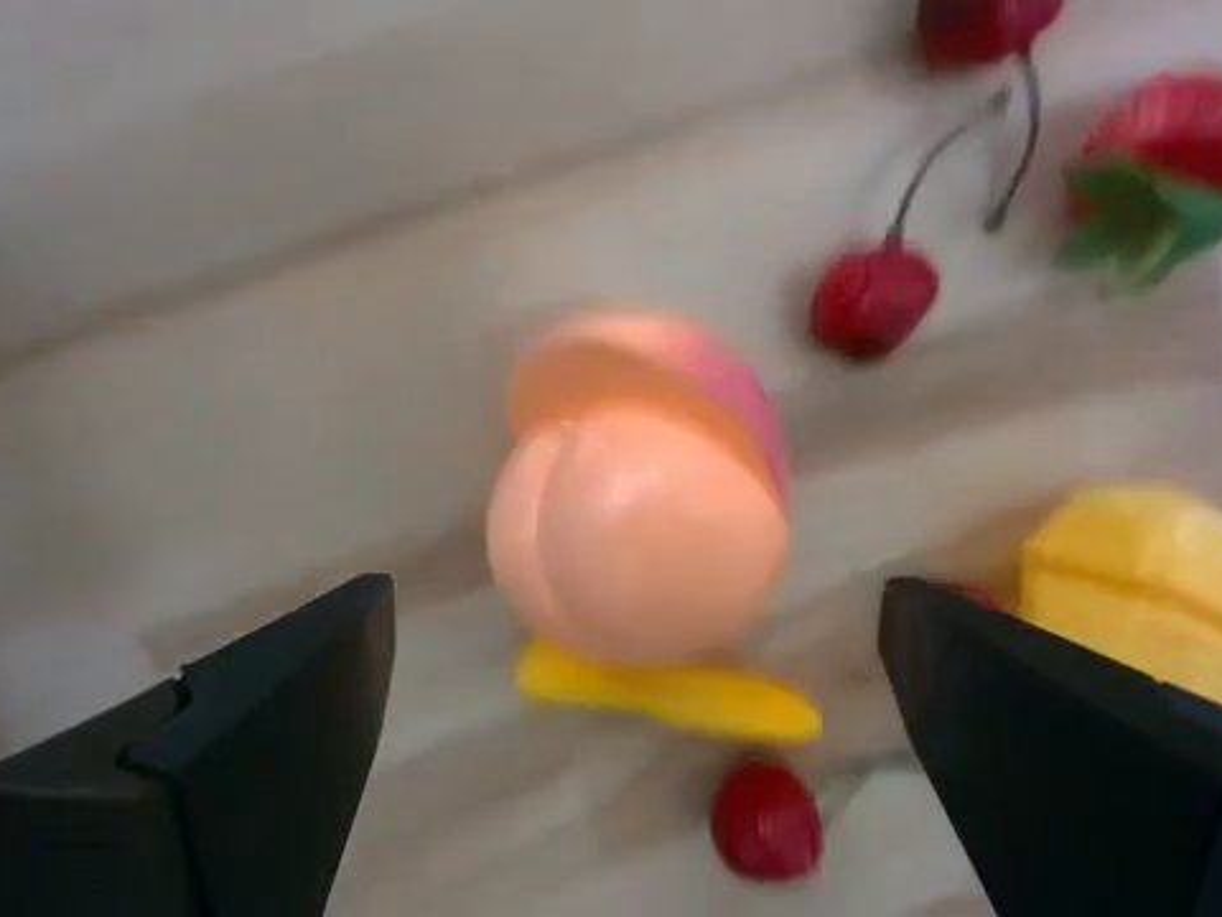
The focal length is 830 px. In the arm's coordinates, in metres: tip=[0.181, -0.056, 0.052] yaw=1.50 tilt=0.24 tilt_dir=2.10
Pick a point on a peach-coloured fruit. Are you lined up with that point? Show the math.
Peach-coloured fruit: at (637, 510)
Going straight down, the gripper lands at: (610, 567)
Gap right in the image: about 0.004 m
Gap up in the image: about 0.009 m
Image right, in the arm's axes = (cos(yaw), sin(yaw)) = (cos(1.50), sin(1.50)) = (0.071, 0.997)
Image up, in the arm's axes = (-sin(yaw), cos(yaw)) = (-0.997, 0.071)
Move = gap right * image right + gap up * image up = 0.004 * (0.071, 0.997) + 0.009 * (-0.997, 0.071) = (-0.009, 0.005) m
Goal = tip + move = (0.181, -0.056) + (-0.009, 0.005) = (0.172, -0.051) m
Distance to move = sqrt((-0.009)^2 + 0.005^2) = 0.010 m
Lined up (within 0.02 m)? 0.010 < 0.02, so yes
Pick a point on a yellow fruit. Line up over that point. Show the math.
Yellow fruit: at (1167, 589)
Going straight down, the gripper lands at: (610, 567)
Gap right in the image: about 0.100 m
Gap up in the image: about -0.010 m
Image right, in the arm's axes = (cos(yaw), sin(yaw)) = (cos(1.50), sin(1.50)) = (0.071, 0.997)
Image up, in the arm's axes = (-sin(yaw), cos(yaw)) = (-0.997, 0.071)
Move = gap right * image right + gap up * image up = 0.100 * (0.071, 0.997) + (-0.010) * (-0.997, 0.071) = (0.017, 0.099) m
Goal = tip + move = (0.181, -0.056) + (0.017, 0.099) = (0.198, 0.043) m
Distance to move = sqrt(0.017^2 + 0.099^2) = 0.100 m
Already lined up (within 0.02 m)? 0.100 >= 0.02, so no
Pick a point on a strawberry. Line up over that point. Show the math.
Strawberry: at (1177, 159)
Going straight down, the gripper lands at: (610, 567)
Gap right in the image: about 0.105 m
Gap up in the image: about 0.065 m
Image right, in the arm's axes = (cos(yaw), sin(yaw)) = (cos(1.50), sin(1.50)) = (0.071, 0.997)
Image up, in the arm's axes = (-sin(yaw), cos(yaw)) = (-0.997, 0.071)
Move = gap right * image right + gap up * image up = 0.105 * (0.071, 0.997) + 0.065 * (-0.997, 0.071) = (-0.057, 0.109) m
Goal = tip + move = (0.181, -0.056) + (-0.057, 0.109) = (0.124, 0.053) m
Distance to move = sqrt((-0.057)^2 + 0.109^2) = 0.123 m
Already lined up (within 0.02 m)? 0.123 >= 0.02, so no
